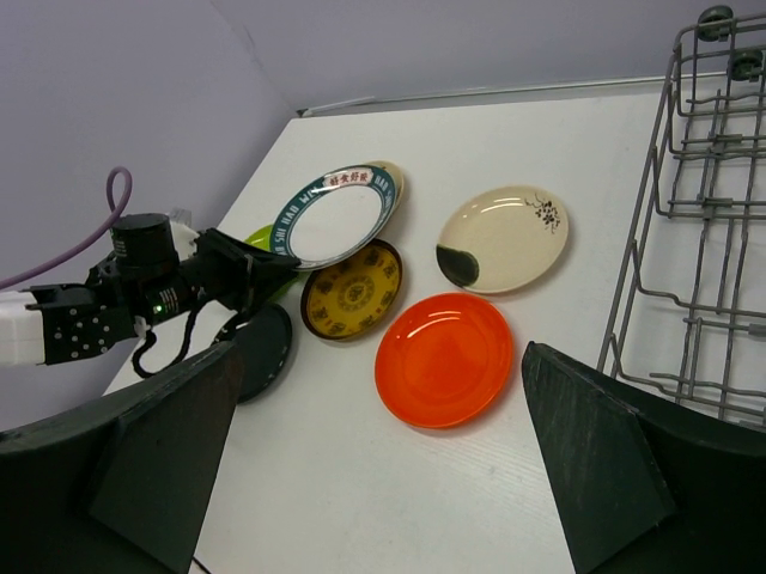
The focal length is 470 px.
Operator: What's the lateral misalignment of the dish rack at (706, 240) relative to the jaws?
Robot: 11.9 in right.
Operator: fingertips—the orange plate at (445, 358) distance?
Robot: 14.0 in.
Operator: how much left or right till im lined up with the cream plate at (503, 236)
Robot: 5.6 in right.
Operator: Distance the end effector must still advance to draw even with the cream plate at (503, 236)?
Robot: 12.6 in.
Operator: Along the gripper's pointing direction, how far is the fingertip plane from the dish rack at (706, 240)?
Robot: 9.2 in.
